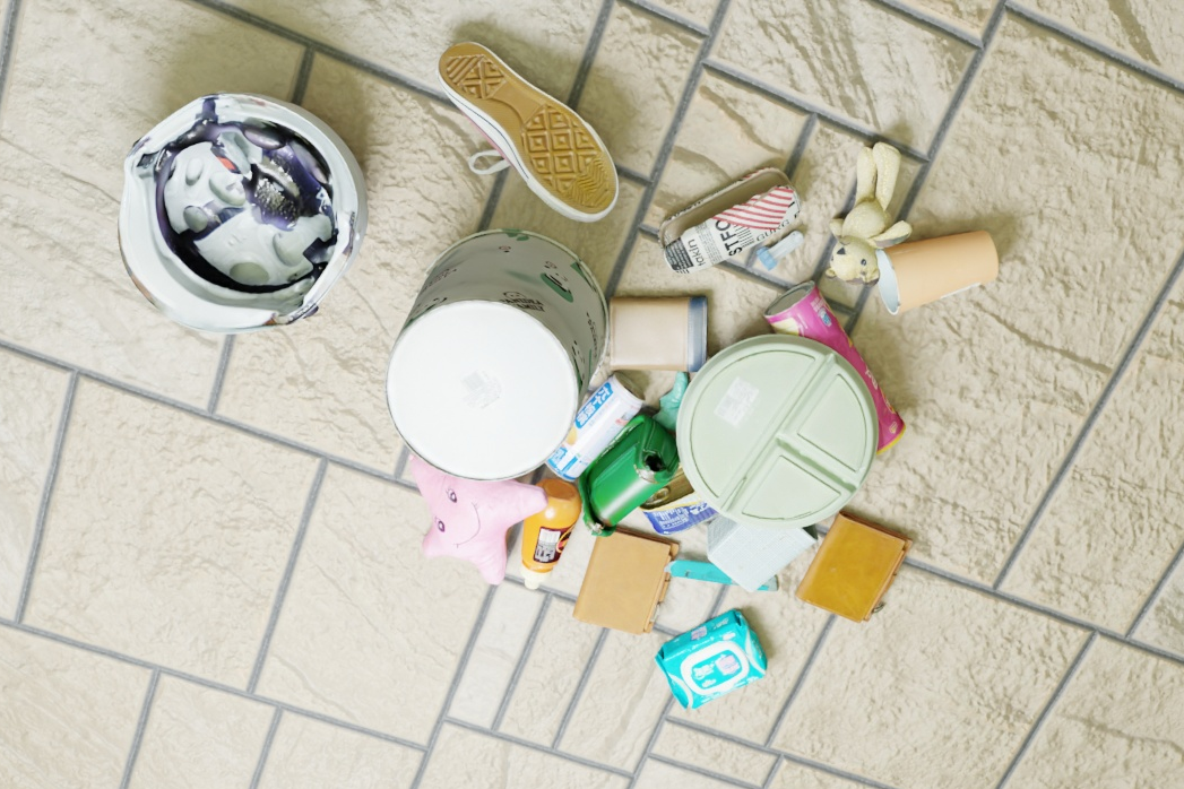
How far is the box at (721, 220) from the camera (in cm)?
115.8
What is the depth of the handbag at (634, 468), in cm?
121.1
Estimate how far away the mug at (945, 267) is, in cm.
117.0
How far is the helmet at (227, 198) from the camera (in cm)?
108.0
